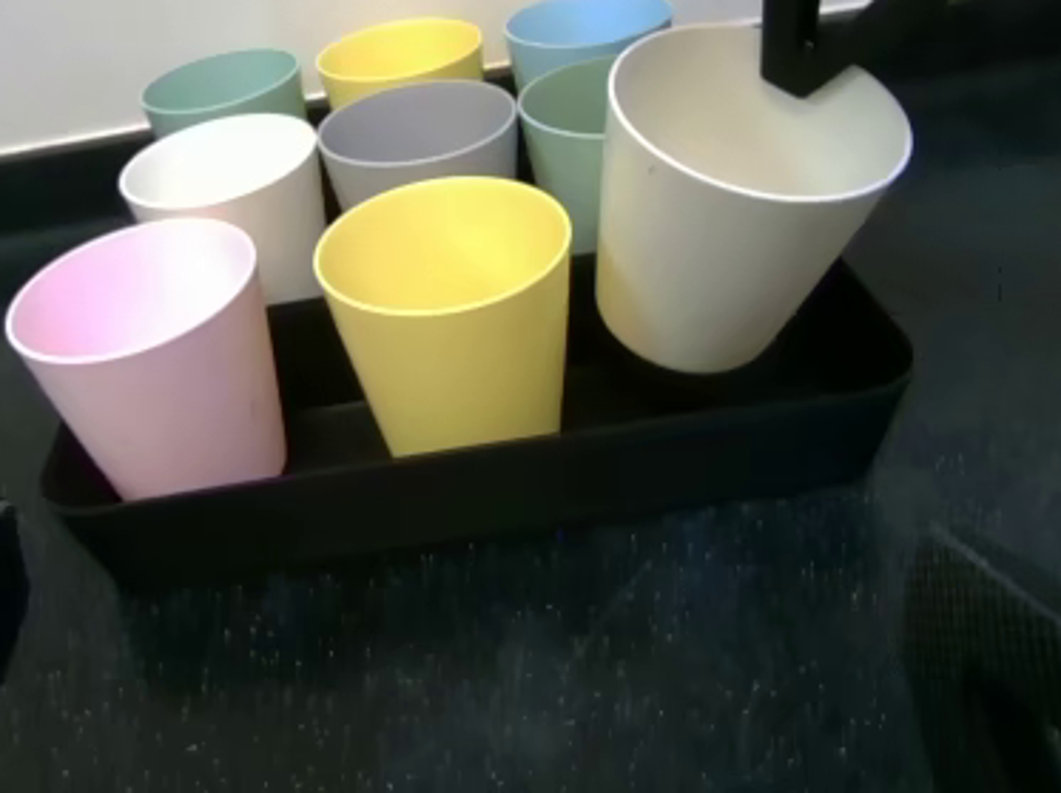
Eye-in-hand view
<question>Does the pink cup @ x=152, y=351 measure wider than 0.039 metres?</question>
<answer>yes</answer>
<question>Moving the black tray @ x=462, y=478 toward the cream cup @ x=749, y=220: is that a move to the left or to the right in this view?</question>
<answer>right</answer>
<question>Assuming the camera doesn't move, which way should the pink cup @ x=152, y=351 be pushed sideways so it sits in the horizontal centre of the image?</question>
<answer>right</answer>
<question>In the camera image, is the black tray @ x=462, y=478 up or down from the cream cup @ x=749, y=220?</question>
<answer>down</answer>
